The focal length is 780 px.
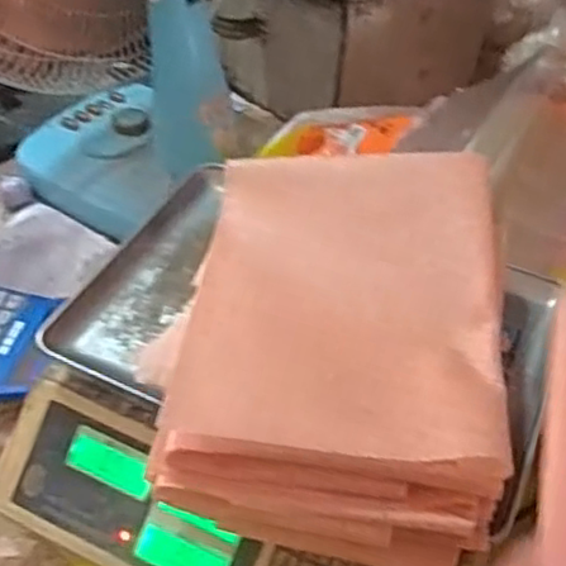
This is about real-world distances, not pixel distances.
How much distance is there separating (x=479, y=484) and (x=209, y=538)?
0.193 m

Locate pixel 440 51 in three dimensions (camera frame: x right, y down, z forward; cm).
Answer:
(20.8, -30.7, 101.4)

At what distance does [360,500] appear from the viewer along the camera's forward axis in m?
0.419

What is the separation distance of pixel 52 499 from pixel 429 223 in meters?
0.325

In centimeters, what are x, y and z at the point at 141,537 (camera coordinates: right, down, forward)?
(-9.3, 16.9, 53.4)

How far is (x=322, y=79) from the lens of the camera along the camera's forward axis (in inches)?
37.25

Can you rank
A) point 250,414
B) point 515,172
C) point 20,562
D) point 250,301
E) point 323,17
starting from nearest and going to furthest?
1. point 250,414
2. point 250,301
3. point 20,562
4. point 515,172
5. point 323,17

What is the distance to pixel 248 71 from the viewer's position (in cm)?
105.8

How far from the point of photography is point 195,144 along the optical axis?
2.708 feet

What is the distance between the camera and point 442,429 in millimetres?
431

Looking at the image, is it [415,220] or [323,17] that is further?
[323,17]

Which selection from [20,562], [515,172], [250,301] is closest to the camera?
[250,301]

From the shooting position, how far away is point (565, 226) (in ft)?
2.510

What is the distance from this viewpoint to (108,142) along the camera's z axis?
919mm

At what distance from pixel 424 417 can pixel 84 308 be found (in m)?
0.269

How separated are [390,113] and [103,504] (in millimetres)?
563

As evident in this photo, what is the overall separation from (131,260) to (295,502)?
26.4cm

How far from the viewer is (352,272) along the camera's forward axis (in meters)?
0.525

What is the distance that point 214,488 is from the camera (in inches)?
16.97

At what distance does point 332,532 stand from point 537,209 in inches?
18.08

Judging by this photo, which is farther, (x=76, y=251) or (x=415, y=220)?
(x=76, y=251)

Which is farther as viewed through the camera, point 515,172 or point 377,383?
point 515,172

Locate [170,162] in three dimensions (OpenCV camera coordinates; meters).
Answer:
(-0.120, -0.130, 0.853)
